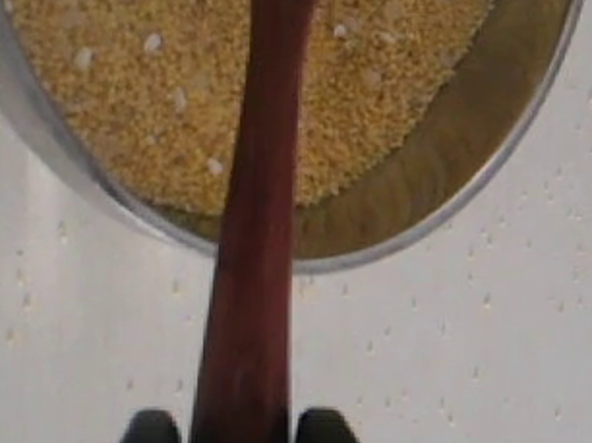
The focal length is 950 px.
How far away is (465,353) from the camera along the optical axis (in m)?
0.308

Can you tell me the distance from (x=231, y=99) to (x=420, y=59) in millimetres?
48

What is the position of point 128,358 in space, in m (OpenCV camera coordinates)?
(-0.039, 0.032, 0.222)

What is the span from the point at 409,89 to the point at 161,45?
0.202 feet

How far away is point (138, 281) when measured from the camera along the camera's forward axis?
220 millimetres

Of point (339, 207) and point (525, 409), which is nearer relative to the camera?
point (339, 207)

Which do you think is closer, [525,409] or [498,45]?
[498,45]

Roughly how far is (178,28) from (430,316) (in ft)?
0.507

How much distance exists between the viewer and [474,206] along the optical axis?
300 mm

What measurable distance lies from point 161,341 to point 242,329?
0.416 ft

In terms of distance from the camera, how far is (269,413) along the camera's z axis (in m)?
0.103

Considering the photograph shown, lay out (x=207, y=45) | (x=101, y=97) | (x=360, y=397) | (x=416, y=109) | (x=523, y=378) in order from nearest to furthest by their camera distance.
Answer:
(x=101, y=97) → (x=207, y=45) → (x=416, y=109) → (x=360, y=397) → (x=523, y=378)

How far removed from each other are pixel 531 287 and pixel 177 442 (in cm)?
24.0

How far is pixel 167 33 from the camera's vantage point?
0.164m

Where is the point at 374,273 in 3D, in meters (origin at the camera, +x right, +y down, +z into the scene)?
(0.022, 0.015, 0.273)

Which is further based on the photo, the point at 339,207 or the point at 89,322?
the point at 89,322

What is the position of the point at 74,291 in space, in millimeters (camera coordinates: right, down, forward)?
(-49, 15, 209)

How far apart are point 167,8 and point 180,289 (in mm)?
83

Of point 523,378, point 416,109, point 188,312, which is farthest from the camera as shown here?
point 523,378

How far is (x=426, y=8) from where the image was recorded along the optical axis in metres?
0.200

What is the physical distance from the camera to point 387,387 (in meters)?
0.286

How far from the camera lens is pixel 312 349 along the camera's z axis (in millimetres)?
262

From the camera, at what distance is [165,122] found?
0.163 meters
